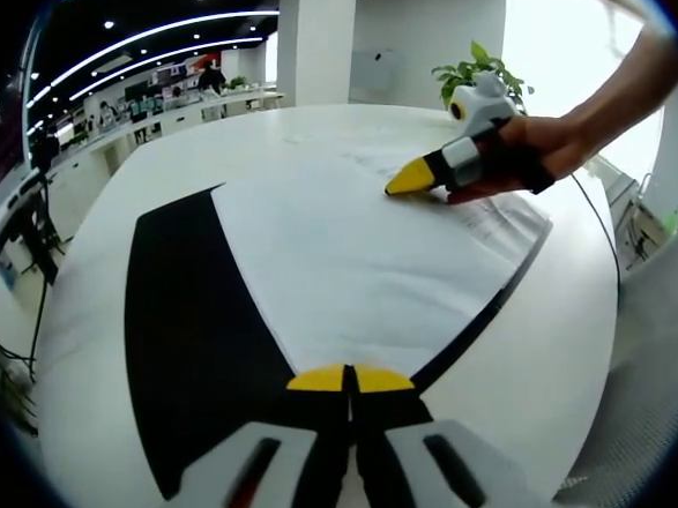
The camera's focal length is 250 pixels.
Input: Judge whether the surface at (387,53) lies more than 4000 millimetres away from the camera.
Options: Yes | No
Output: No
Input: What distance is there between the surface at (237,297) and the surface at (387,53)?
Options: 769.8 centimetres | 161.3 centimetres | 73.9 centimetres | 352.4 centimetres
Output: 352.4 centimetres
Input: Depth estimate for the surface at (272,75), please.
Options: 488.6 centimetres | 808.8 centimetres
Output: 488.6 centimetres
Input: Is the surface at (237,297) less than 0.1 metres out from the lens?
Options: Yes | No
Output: No
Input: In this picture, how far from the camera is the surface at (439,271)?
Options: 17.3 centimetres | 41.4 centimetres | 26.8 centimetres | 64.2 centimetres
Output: 17.3 centimetres
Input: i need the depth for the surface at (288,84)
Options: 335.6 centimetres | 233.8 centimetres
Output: 233.8 centimetres
